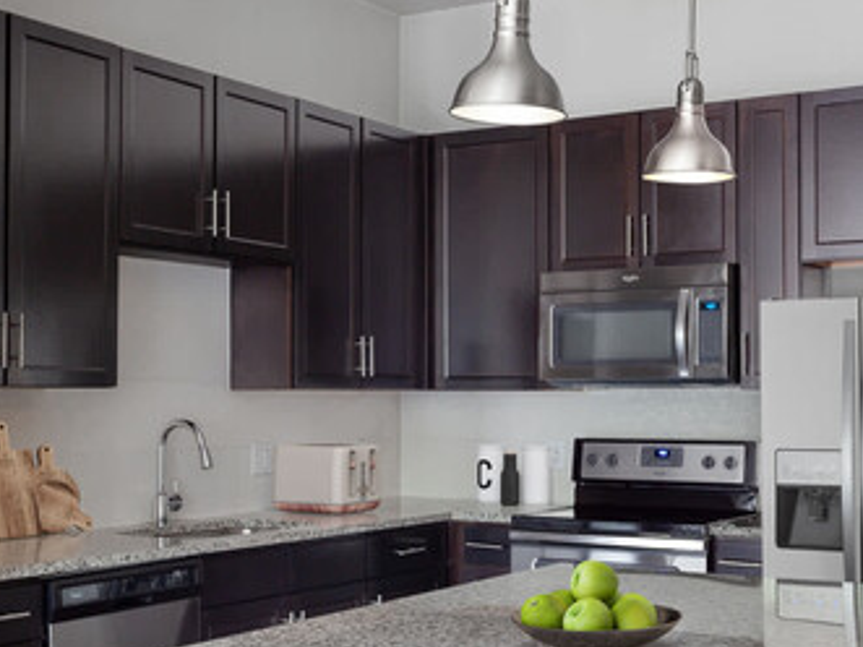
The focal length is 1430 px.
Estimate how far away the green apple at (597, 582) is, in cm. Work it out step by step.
Edge pixels: (570, 582), (619, 582)
True span ≈ 7.6 cm
Span in pixels = 619 - 570 = 49 px
Distance = focal length * true span / span in pixels = 1430 * 7.6 / 49 = 221.8 cm
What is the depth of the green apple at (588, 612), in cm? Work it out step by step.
Edge pixels: (562, 618), (614, 615)
True span ≈ 7.7 cm
Span in pixels = sqrt((614 - 562)^2 + (618 - 615)^2) = 52 px
Distance = focal length * true span / span in pixels = 1430 * 7.7 / 52 = 211.8 cm
